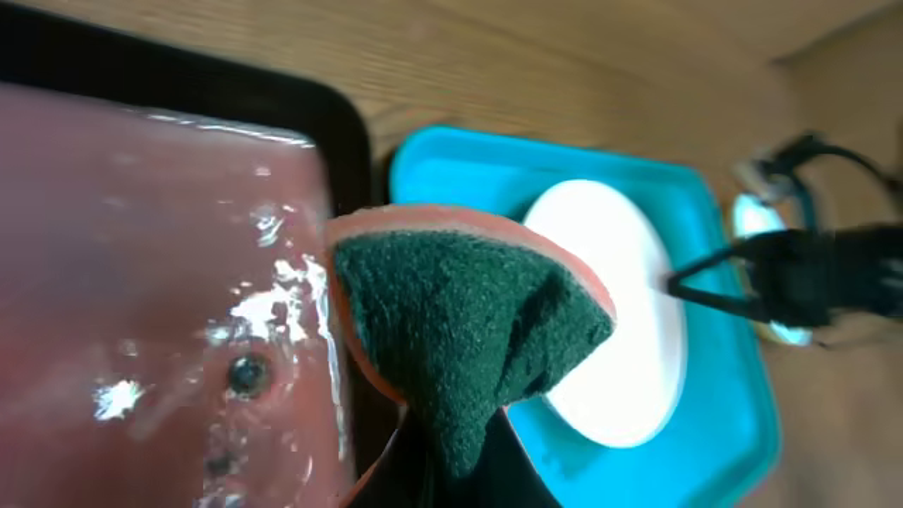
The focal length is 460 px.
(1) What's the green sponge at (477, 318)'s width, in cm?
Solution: Looks like 3.4 centimetres.
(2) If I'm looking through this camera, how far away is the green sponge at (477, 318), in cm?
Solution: It's about 7.7 centimetres away.
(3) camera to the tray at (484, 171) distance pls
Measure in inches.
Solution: 12.3 inches or so.
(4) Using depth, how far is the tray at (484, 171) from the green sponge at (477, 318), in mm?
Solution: Straight line: 247 millimetres.
